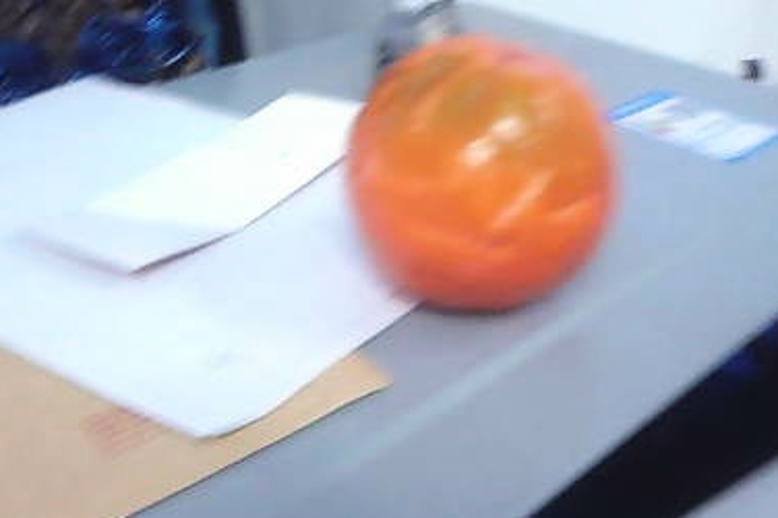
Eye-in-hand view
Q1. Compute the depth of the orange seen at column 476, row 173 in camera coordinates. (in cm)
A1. That's 23.0 centimetres.

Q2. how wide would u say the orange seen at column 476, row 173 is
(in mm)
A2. I'd estimate 71 millimetres.

